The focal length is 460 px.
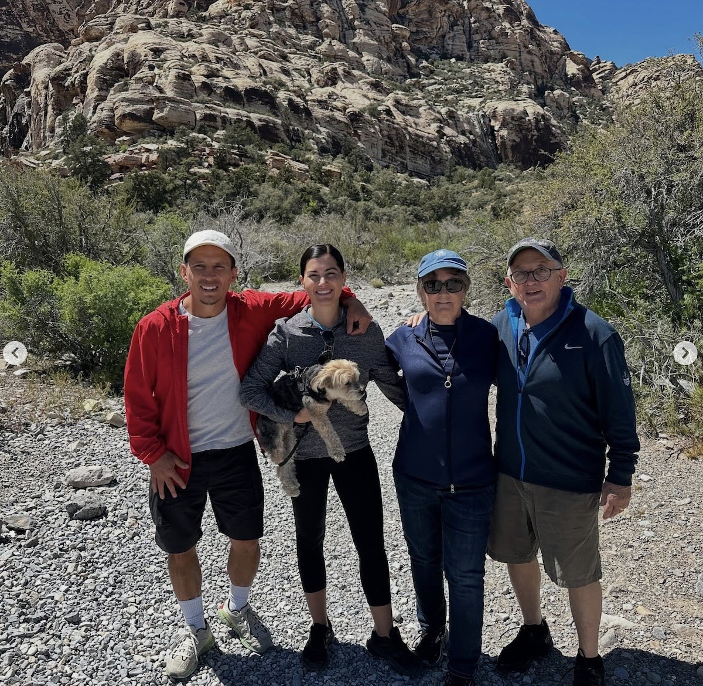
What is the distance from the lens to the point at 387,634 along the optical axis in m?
2.29

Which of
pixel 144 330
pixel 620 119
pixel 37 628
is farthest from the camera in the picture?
pixel 620 119

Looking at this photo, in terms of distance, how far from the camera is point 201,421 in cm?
215

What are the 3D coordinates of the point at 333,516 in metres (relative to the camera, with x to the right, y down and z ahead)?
(-0.14, 1.40, 3.76)

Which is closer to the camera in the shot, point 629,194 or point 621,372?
point 621,372

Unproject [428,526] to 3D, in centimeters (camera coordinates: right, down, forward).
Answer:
(34, 81, 205)

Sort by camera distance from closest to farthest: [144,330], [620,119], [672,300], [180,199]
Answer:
[144,330] → [672,300] → [620,119] → [180,199]

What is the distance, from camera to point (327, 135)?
127ft

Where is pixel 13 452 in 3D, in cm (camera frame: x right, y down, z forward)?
(-306, 100, 421)

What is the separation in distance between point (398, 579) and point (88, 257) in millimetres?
8398

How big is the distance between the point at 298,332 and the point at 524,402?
1.00 meters

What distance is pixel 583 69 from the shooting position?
70.0 m

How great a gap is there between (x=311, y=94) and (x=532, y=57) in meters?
40.9

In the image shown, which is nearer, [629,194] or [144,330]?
[144,330]

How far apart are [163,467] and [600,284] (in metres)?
5.58

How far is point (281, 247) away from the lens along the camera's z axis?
14469mm

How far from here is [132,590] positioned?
2.82 metres

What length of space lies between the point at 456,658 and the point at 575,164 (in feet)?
25.8

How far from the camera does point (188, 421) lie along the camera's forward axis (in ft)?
7.02

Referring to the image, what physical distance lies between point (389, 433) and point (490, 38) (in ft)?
250

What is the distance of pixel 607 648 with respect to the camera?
2.36 metres

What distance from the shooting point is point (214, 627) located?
2.57 meters

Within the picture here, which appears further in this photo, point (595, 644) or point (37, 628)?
point (37, 628)
